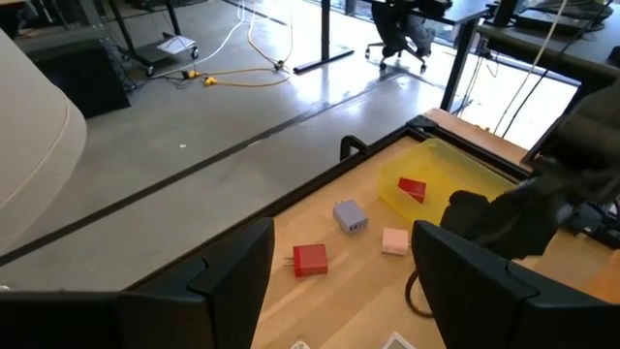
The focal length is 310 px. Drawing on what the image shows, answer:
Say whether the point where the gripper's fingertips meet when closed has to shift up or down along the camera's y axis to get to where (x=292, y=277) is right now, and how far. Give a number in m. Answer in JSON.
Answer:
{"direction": "down", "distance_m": 0.149}

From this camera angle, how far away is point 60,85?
2200mm

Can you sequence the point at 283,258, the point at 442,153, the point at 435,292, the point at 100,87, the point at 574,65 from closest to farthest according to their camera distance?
the point at 435,292
the point at 283,258
the point at 442,153
the point at 574,65
the point at 100,87

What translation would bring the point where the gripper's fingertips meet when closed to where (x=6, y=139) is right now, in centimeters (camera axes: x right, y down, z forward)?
(-14.7, -3.6, 3.0)

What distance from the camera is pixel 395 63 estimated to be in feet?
10.150

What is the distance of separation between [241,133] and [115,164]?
33.16 inches

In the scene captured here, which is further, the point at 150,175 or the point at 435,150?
the point at 150,175

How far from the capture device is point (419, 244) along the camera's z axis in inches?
3.91

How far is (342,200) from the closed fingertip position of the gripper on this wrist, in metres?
0.544

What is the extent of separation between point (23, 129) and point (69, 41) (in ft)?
9.130

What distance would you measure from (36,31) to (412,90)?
2975 millimetres

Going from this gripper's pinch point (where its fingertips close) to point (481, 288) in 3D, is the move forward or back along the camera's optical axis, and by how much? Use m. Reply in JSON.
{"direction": "back", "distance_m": 0.041}

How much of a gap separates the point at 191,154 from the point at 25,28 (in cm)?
165.6

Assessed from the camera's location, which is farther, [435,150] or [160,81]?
[160,81]

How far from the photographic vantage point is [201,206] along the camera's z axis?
1.753 metres

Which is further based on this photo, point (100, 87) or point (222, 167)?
point (100, 87)

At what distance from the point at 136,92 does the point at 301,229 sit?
2.758m

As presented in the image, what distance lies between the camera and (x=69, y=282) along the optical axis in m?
1.423

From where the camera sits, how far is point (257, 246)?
0.278 ft

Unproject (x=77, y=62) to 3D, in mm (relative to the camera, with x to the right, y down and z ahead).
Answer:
(-1667, -816, 2199)

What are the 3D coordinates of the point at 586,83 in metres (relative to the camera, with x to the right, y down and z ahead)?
(0.717, -0.245, 0.812)

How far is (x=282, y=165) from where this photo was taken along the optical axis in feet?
6.585

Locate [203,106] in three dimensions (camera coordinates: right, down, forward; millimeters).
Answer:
(-888, -582, 2549)

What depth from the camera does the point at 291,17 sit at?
160.22 inches

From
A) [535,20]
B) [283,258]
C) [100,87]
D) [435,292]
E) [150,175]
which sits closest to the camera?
[435,292]

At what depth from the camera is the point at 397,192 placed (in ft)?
1.994

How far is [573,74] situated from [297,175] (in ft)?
4.538
